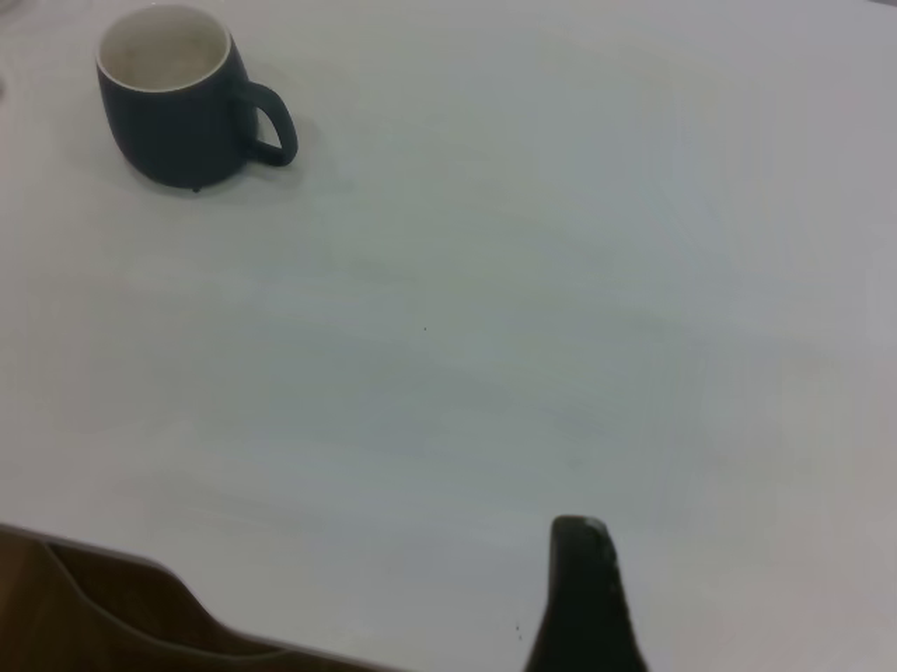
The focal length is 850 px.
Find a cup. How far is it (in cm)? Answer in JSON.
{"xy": [182, 101], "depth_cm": 50.4}
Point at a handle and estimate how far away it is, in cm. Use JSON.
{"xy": [254, 94], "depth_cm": 52.8}
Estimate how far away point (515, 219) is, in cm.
57.5
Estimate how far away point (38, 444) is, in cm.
48.9
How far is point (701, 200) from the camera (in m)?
0.59
